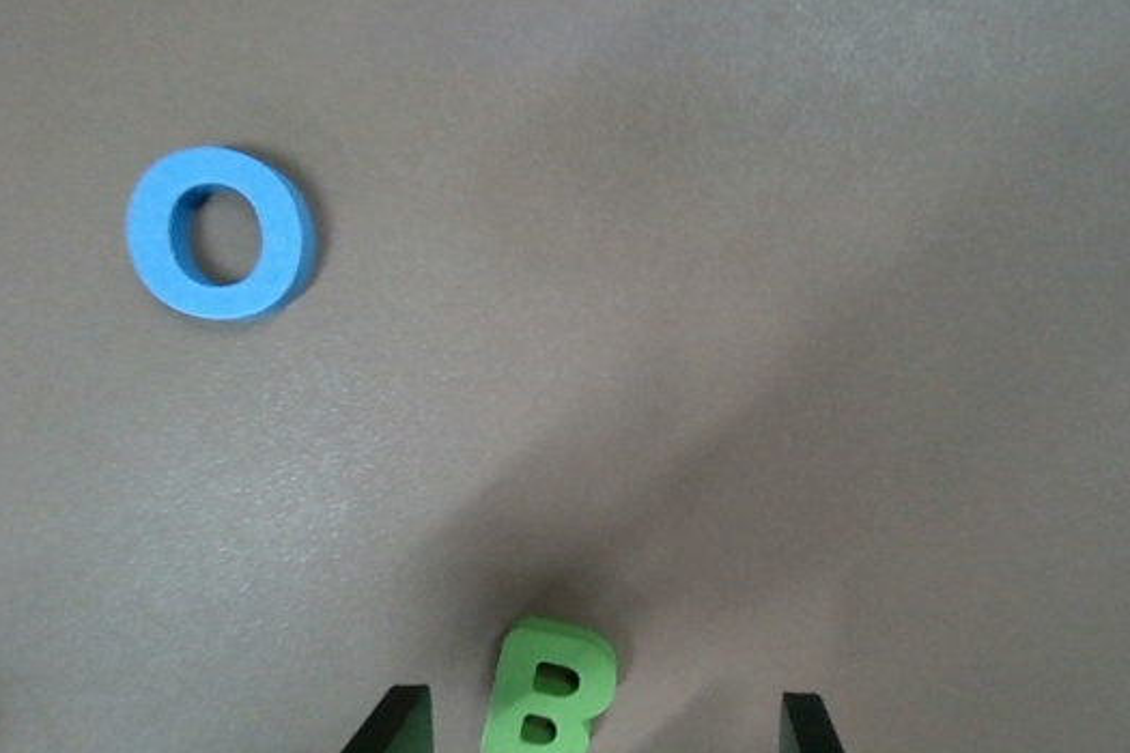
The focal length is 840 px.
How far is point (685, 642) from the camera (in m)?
0.184
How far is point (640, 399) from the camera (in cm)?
17.5
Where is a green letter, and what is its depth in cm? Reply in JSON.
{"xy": [556, 668], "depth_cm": 17.8}
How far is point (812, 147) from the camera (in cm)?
16.8
